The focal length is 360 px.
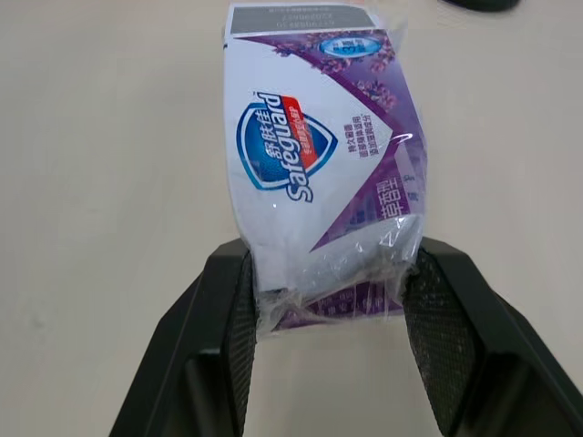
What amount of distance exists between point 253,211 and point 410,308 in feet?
0.147

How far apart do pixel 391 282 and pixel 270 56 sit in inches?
3.11

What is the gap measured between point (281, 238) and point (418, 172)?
3.9cm

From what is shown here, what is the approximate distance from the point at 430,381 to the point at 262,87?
89 millimetres

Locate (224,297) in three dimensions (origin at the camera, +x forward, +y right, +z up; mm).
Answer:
(67, -13, -15)

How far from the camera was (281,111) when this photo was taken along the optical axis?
101 millimetres

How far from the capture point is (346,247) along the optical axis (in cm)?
8.3

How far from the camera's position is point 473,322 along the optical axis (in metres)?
0.061

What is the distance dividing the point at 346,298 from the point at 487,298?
0.103 ft

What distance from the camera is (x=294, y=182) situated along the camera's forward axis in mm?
90

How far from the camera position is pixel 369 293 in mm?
86

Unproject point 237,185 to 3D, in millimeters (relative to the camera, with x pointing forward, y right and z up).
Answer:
(89, -14, 8)

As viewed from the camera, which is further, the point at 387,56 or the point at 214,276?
the point at 387,56

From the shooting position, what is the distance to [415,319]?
8.4cm

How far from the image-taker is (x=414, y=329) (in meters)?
0.085

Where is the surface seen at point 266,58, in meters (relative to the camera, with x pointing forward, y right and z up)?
(0.113, -0.009, 0.050)

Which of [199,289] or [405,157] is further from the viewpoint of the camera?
[405,157]

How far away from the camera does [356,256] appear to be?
8.2cm

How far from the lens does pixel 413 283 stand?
0.086m

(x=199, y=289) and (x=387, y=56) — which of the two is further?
(x=387, y=56)

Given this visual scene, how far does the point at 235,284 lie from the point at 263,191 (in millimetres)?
27
